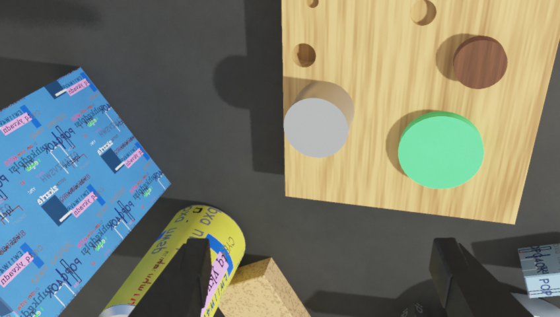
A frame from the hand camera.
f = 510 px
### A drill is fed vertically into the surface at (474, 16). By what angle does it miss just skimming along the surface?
90°

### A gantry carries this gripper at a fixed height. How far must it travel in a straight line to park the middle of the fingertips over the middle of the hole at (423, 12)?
4.1cm

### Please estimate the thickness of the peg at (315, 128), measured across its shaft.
3.8cm

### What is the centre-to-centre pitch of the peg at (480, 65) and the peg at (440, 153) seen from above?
5.8cm

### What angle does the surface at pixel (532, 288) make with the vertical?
90°

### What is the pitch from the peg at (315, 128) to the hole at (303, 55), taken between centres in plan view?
3.7cm

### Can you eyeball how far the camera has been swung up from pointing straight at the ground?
32°

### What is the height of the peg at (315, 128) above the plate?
2.8cm

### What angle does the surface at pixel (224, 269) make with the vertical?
0°

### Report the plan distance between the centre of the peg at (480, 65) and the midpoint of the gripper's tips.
5.6cm

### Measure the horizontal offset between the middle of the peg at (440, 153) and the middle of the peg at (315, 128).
7.4cm

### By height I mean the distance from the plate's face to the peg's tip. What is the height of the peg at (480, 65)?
0.9cm

